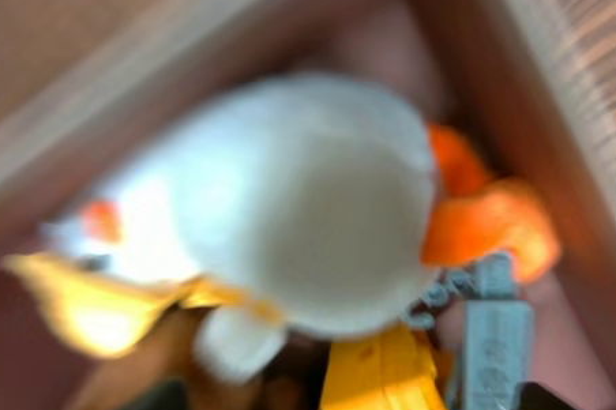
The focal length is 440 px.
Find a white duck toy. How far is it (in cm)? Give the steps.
Location: (285, 217)
Edge pixels: (226, 95), (311, 335)
Span in pixels = sqrt((311 - 226)^2 + (335 - 95)^2) = 255 px
Actual span ≈ 6.4 cm
Depth = focal length * actual span / span in pixels = 440 * 6.4 / 255 = 11.0 cm
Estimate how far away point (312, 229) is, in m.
0.106
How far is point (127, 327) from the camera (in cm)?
13.0
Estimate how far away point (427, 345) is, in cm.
13.9
